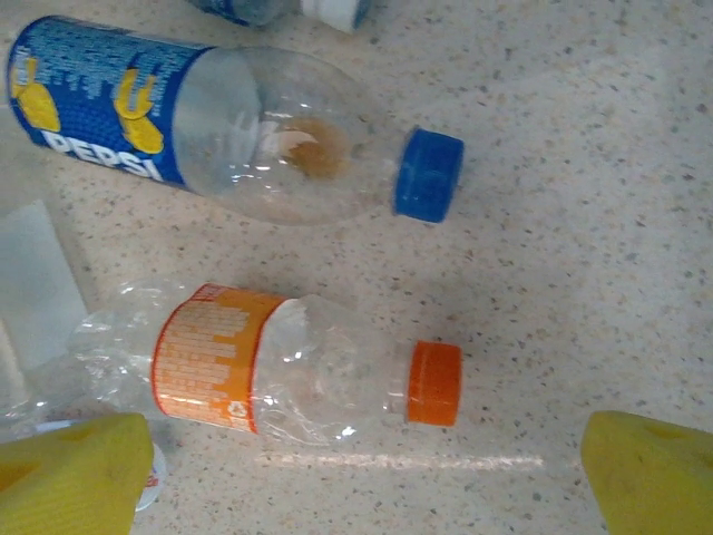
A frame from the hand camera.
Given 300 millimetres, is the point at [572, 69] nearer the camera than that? Yes.
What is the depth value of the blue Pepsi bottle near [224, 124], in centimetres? Roughly 14.6 centimetres.
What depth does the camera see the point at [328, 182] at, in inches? Looks like 5.9 inches.
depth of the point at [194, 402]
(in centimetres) Roughly 15.9 centimetres.
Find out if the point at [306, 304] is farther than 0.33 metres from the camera No.
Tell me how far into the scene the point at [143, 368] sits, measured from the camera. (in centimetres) Approximately 16.5 centimetres.
